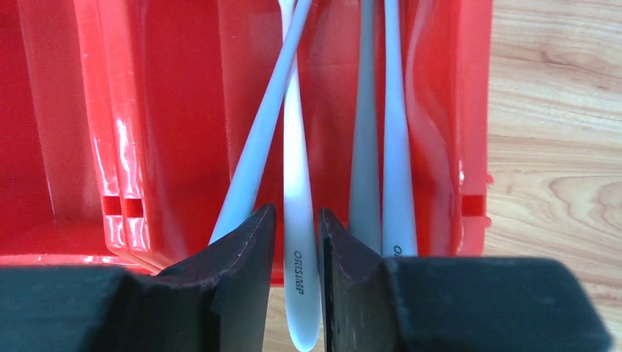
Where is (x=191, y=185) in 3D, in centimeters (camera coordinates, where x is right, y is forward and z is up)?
(-5.1, 13.6, -0.5)

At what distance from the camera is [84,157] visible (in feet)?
0.634

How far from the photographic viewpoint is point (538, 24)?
0.155 meters

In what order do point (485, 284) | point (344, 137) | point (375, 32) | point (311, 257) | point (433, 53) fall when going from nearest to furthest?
1. point (485, 284)
2. point (433, 53)
3. point (311, 257)
4. point (375, 32)
5. point (344, 137)

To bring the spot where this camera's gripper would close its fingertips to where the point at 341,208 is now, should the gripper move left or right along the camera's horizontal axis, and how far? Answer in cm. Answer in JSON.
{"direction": "right", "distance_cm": 2.5}

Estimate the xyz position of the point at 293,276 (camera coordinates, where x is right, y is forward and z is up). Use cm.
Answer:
(-0.6, 12.9, -4.2)

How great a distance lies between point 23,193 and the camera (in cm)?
18.4

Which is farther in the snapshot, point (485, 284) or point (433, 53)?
point (433, 53)

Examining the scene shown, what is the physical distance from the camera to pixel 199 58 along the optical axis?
14.7 centimetres

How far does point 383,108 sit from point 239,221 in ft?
0.271

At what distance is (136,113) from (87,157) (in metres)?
0.120

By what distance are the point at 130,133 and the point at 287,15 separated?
0.306ft

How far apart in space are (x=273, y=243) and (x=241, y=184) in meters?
0.029

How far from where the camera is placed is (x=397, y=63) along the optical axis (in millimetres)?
140

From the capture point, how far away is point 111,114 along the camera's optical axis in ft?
0.341

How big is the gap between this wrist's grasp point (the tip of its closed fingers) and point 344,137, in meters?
0.052

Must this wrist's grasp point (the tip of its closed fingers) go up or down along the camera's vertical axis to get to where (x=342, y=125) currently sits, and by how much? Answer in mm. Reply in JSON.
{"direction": "up", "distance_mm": 44}

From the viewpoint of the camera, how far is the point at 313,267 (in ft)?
0.429

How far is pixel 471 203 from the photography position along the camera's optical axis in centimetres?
9.8

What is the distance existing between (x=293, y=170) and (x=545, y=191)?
0.137 m

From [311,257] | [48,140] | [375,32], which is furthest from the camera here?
[48,140]

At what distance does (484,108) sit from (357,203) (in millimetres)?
63

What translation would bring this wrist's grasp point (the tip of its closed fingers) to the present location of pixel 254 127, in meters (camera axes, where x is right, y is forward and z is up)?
(-0.018, -0.009, 0.039)

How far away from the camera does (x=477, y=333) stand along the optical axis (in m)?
0.030

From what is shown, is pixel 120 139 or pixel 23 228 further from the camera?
pixel 23 228

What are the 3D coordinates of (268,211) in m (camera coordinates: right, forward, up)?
(-0.016, 0.132, -0.016)
